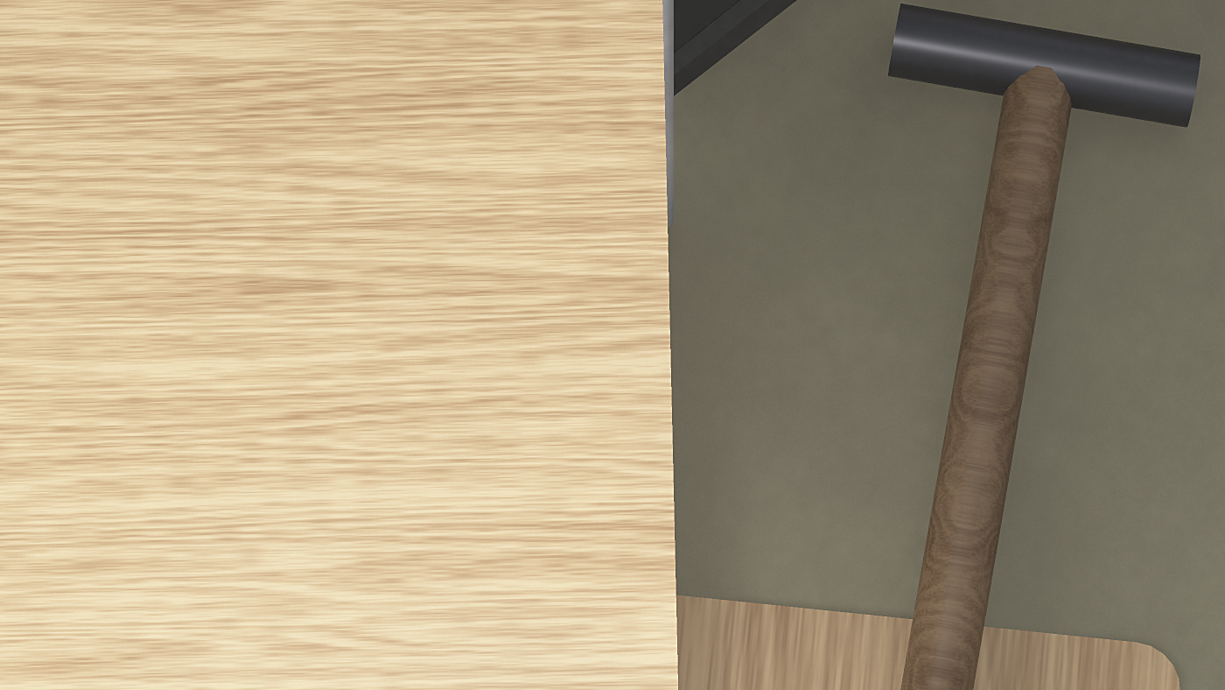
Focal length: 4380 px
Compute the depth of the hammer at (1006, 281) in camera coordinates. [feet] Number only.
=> 5.1
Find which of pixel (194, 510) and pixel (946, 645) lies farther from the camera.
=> pixel (946, 645)
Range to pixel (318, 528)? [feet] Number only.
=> 4.0
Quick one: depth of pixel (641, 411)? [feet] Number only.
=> 4.0
